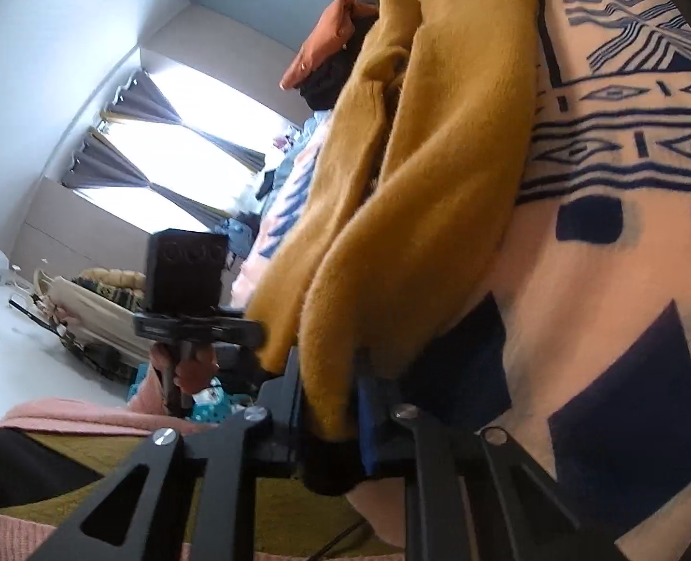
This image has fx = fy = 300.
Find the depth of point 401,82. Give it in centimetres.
roughly 20.2 centimetres

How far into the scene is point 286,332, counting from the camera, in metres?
roughly 0.182 metres

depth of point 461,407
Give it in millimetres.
roughly 97 millimetres

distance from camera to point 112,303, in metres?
roughly 0.928 metres

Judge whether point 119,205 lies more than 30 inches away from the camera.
yes

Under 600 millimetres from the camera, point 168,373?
yes

